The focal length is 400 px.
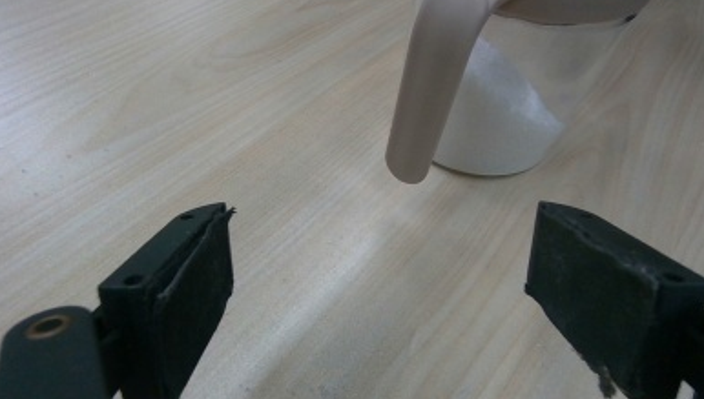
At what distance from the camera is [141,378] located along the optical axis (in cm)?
6.4

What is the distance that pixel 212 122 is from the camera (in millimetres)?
189

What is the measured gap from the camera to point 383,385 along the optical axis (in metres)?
0.12

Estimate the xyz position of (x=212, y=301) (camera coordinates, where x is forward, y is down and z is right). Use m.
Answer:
(0.083, 0.021, -0.029)

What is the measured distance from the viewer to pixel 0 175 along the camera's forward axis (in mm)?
160

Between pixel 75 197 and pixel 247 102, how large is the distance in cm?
8.6

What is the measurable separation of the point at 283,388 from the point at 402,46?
0.20m

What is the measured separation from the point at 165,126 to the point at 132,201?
0.143ft

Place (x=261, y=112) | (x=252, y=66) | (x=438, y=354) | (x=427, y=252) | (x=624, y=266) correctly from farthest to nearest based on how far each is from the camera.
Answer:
(x=252, y=66) > (x=261, y=112) > (x=427, y=252) > (x=438, y=354) > (x=624, y=266)

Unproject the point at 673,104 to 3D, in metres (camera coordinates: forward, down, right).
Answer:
(0.219, -0.053, 0.179)

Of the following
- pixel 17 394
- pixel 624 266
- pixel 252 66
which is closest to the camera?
pixel 17 394

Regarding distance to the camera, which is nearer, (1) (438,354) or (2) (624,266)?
(2) (624,266)

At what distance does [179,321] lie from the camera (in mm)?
68

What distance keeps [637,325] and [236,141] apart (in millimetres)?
163

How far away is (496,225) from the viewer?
164 mm

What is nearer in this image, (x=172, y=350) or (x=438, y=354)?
(x=172, y=350)

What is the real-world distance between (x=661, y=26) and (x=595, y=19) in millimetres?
227

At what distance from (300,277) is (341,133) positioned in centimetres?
7.7

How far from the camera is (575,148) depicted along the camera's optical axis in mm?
193

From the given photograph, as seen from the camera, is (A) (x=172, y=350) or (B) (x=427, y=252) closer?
(A) (x=172, y=350)

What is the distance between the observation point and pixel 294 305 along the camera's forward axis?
139mm

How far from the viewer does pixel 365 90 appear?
21.1 cm

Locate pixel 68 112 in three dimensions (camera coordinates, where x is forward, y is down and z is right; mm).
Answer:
(185, -42, -135)
